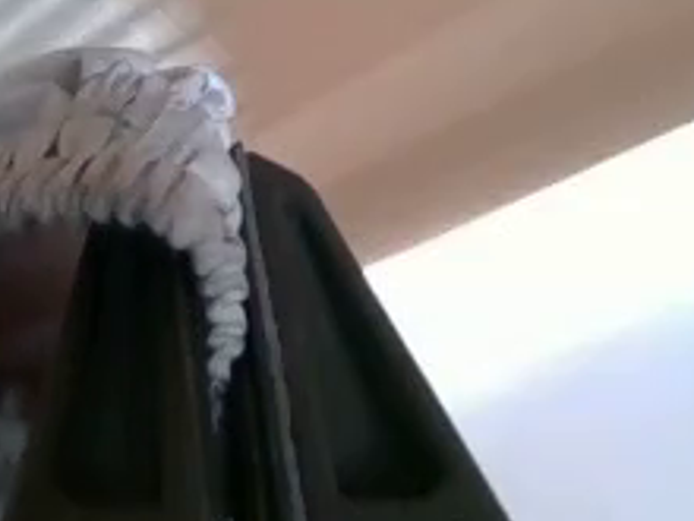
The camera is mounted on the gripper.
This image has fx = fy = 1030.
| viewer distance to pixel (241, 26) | 95.1 cm. |
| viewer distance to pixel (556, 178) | 95.0 cm. |
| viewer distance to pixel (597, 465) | 84.8 cm. |
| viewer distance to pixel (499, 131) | 94.0 cm. |
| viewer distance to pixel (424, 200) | 98.6 cm. |
